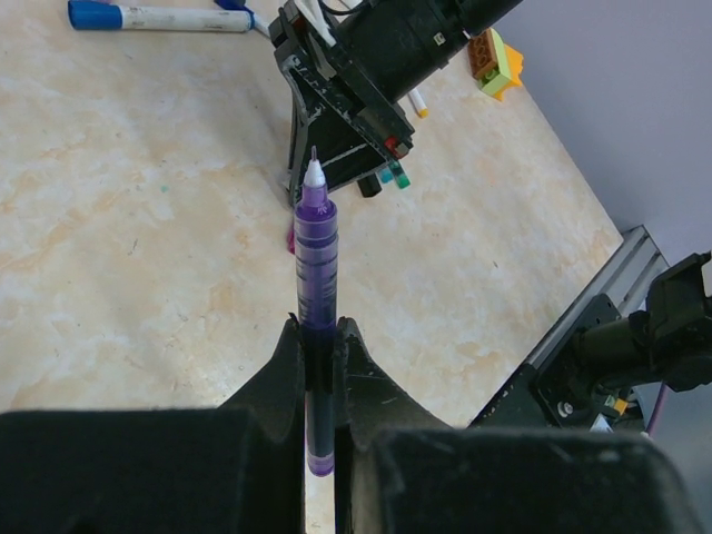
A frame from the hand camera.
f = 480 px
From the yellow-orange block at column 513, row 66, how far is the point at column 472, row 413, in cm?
About 43.3 cm.
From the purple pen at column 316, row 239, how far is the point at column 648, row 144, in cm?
About 71.3 cm.
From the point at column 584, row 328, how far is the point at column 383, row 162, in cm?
About 30.7 cm.
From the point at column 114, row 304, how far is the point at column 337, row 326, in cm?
About 18.4 cm.
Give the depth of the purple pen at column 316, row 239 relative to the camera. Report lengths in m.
About 0.103 m.
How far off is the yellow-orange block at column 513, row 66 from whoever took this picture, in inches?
About 23.7 in.
